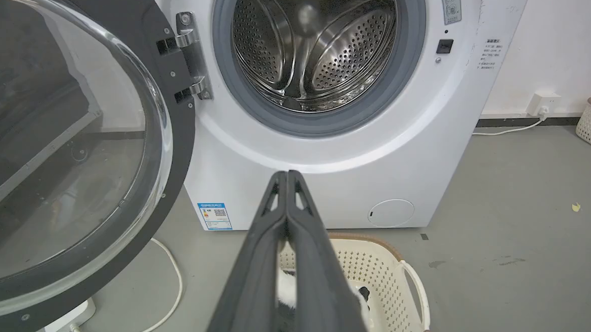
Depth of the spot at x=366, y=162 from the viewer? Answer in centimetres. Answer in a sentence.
The distance between the lens and the spot at x=366, y=162 is 51.6 centimetres.

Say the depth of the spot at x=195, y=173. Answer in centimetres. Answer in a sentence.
The depth of the spot at x=195, y=173 is 54.0 centimetres.

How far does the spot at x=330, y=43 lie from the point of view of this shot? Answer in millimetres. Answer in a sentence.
The spot at x=330, y=43 sits 735 millimetres from the camera.

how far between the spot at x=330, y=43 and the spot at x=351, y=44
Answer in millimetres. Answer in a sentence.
The spot at x=330, y=43 and the spot at x=351, y=44 are 65 millimetres apart.

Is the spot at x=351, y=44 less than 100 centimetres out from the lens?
Yes

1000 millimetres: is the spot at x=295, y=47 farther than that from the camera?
No

